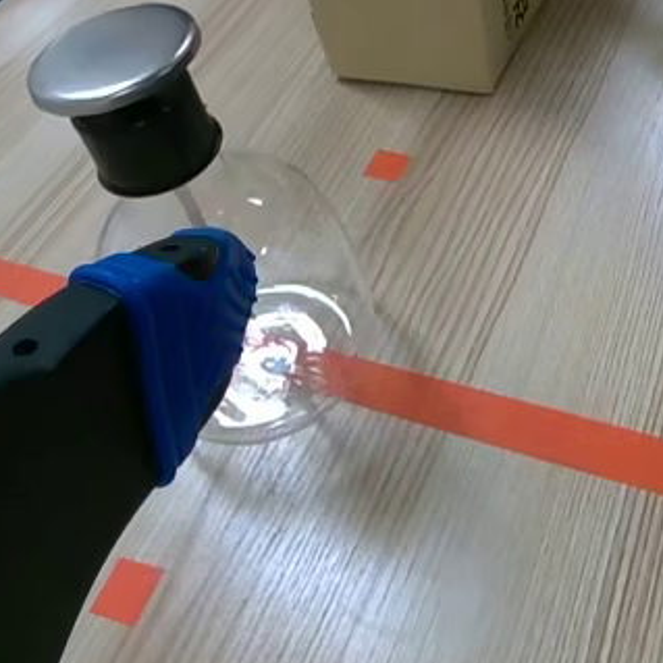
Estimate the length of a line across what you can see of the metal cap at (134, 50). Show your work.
Physical size ≈ 4.8 cm
Edge pixels: (30, 93), (196, 26)
Apparent size = √((196 - 30)² + (93 - 26)²) = 179 px
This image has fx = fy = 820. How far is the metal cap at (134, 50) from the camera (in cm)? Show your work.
Depth = focal length × physical size / apparent size = 820 × 4.8 / 179 = 22.0 cm
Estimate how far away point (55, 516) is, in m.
0.086
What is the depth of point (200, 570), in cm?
28.3
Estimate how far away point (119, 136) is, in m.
0.229
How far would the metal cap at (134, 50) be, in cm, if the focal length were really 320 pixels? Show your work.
Depth = focal length × physical size / apparent size = 320 × 4.8 / 179 = 8.6 cm
